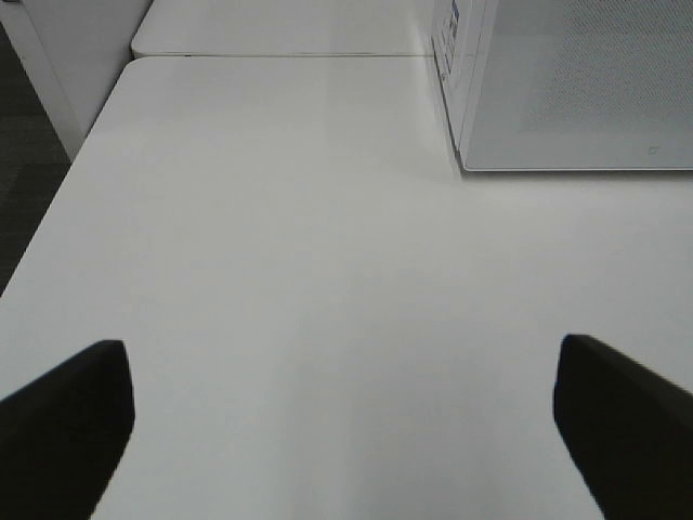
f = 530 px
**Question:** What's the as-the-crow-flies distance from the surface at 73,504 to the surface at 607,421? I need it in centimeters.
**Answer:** About 9.9 cm.

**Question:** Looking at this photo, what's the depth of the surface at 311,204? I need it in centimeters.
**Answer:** About 46.7 cm.

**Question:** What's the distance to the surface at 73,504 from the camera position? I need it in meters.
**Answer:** About 0.097 m.

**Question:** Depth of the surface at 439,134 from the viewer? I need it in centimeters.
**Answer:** About 53.2 cm.

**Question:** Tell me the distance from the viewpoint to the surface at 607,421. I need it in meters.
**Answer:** About 0.101 m.

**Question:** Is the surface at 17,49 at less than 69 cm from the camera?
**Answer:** Yes.

